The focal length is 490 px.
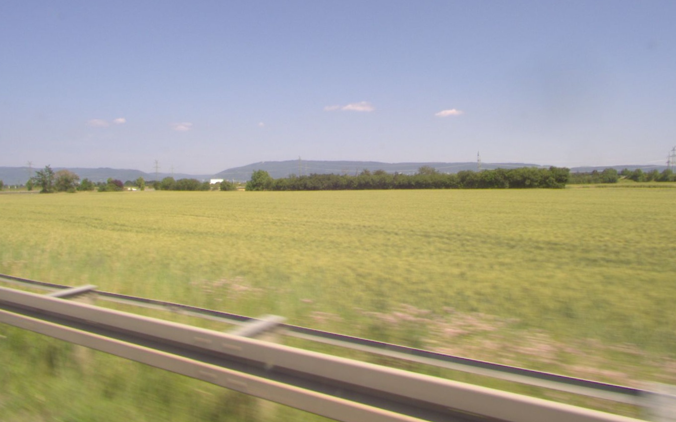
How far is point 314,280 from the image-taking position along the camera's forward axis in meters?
10.1

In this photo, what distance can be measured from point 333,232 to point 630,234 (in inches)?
545

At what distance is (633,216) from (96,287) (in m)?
36.5

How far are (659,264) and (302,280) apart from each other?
11682 mm

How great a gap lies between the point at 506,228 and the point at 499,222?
3.90 meters

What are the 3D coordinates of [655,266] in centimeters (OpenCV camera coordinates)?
(964, 161, 1479)

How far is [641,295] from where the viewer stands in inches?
346

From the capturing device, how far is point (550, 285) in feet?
30.9

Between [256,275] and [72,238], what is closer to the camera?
[256,275]

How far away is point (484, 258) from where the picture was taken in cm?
1436

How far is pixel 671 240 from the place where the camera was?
69.4 ft

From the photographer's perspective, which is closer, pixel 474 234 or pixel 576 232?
pixel 474 234

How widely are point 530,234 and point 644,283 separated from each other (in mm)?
12069

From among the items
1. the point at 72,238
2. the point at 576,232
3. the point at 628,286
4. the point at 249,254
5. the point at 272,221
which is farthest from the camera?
the point at 272,221

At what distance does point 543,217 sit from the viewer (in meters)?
33.1

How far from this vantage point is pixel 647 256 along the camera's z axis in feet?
56.2

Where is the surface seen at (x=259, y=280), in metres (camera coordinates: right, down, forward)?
(-1.63, 1.37, 10.18)

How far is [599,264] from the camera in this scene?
15321mm

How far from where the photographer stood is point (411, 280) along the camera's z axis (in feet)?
32.8

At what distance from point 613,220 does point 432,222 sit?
12.1 meters

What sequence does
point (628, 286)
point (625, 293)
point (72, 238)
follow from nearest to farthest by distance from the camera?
point (625, 293)
point (628, 286)
point (72, 238)

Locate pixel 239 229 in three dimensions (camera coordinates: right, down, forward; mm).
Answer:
(-5244, 927, 25908)

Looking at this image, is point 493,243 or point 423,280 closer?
point 423,280
